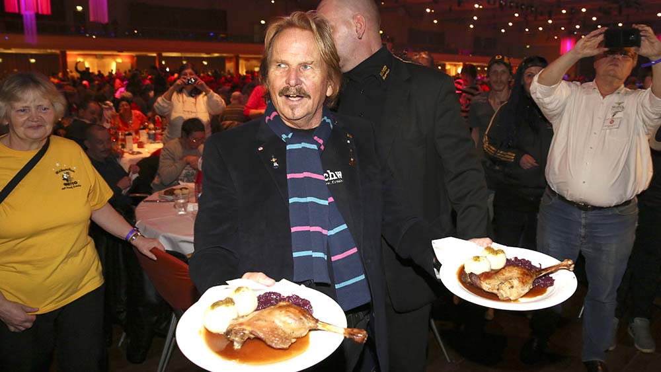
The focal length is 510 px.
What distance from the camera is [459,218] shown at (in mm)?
2227

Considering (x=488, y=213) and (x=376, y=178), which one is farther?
(x=488, y=213)

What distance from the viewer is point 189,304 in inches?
107

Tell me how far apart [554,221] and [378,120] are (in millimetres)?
1551

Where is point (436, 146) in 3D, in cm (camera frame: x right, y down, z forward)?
(47, -18, 228)

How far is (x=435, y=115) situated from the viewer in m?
2.26

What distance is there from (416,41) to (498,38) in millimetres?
8906

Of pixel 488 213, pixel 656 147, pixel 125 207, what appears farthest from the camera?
pixel 125 207

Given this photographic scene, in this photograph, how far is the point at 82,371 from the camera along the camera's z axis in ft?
8.03

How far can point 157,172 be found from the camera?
16.0 feet

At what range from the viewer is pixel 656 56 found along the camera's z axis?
2.70 meters

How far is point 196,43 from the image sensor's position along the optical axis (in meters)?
23.8

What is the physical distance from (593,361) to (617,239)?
847 millimetres

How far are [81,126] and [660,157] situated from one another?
5448 millimetres

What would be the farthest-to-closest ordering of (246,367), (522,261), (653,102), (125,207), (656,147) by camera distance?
(125,207) → (656,147) → (653,102) → (522,261) → (246,367)

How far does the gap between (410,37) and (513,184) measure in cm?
3166

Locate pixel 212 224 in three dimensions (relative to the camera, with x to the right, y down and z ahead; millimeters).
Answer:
(-359, 119, 1550)

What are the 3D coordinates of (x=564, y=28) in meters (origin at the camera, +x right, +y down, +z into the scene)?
(15.94, -10.78, 34.75)

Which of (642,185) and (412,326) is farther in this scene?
(642,185)

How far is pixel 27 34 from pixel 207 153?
21.0 meters

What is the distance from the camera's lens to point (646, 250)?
3.87m

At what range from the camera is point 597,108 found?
2.97 m

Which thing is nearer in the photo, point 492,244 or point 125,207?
point 492,244
